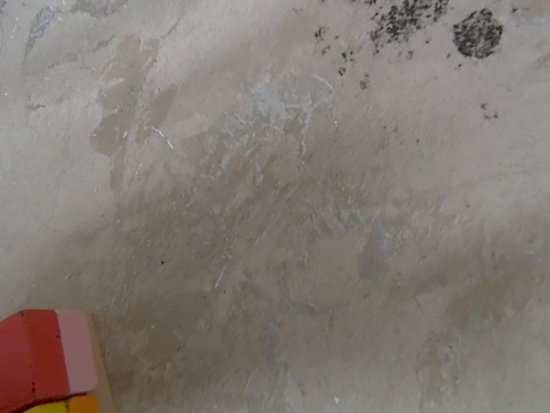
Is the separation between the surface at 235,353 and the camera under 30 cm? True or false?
true

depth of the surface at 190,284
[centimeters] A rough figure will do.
Somewhere near 21 cm.

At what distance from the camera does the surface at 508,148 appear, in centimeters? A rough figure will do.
17 cm from the camera.

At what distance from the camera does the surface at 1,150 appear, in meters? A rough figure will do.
Maybe 0.26 m.

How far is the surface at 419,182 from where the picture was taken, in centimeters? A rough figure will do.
18 cm.

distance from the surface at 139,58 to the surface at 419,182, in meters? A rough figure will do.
About 0.15 m apart.

